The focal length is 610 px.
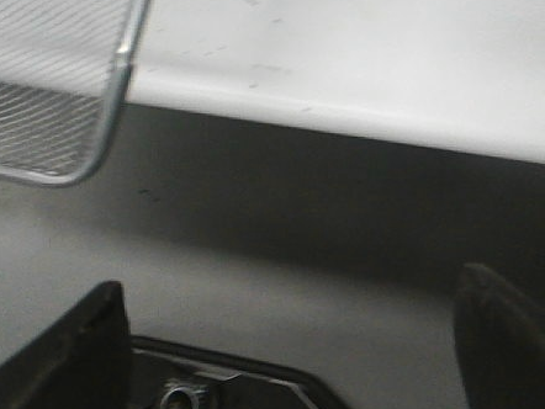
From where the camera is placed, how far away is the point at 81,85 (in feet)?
1.076

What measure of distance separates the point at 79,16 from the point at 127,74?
167 millimetres

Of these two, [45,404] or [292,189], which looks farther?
[292,189]

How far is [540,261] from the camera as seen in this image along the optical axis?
2.920 feet

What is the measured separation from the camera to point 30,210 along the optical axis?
1.166 meters

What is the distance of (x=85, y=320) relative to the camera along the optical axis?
9.8cm

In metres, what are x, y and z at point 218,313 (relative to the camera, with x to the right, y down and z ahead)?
(-0.089, 0.180, 1.029)

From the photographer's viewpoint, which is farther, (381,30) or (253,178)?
(253,178)

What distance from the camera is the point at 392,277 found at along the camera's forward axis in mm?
970

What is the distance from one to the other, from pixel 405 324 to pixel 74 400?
0.916m

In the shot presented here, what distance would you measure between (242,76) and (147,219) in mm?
788

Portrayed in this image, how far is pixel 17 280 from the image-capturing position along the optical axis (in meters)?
1.157

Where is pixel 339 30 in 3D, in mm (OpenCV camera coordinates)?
(35, -90, 306)

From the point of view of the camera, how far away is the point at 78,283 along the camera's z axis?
1123 millimetres

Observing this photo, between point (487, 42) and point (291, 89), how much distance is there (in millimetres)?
99

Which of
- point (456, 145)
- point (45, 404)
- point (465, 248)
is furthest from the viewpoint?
point (465, 248)

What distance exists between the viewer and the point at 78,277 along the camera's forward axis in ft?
3.686

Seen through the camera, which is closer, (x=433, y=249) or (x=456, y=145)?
(x=456, y=145)

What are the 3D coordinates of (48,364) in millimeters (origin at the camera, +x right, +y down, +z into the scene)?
(-30, 22, 86)

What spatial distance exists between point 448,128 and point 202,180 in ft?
2.554

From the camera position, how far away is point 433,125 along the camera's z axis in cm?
29.2

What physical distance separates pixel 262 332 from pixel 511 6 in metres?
0.794

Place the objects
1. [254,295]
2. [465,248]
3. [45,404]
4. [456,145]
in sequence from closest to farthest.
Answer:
[45,404] < [456,145] < [465,248] < [254,295]
